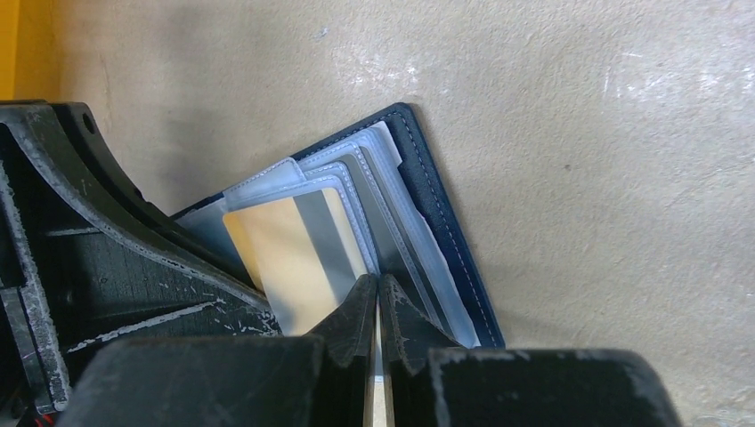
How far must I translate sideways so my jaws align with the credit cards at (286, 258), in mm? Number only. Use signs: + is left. 39
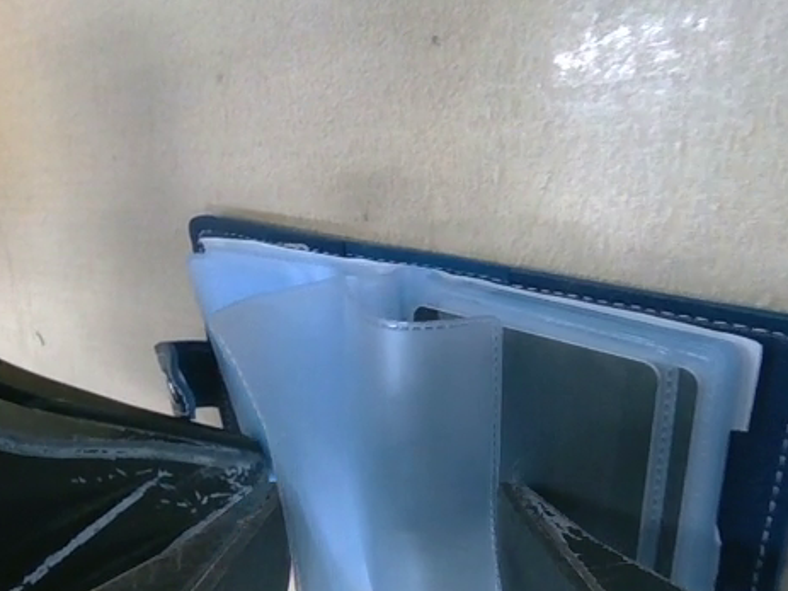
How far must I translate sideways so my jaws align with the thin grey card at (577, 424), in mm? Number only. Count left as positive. -35
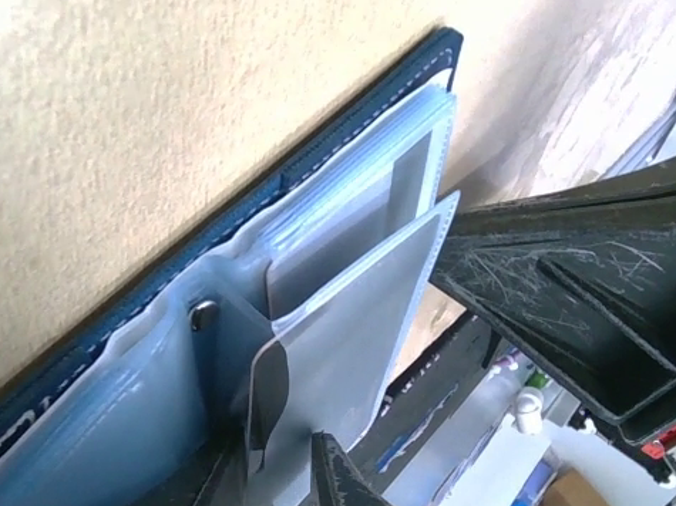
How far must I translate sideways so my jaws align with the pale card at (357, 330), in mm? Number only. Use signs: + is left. -19
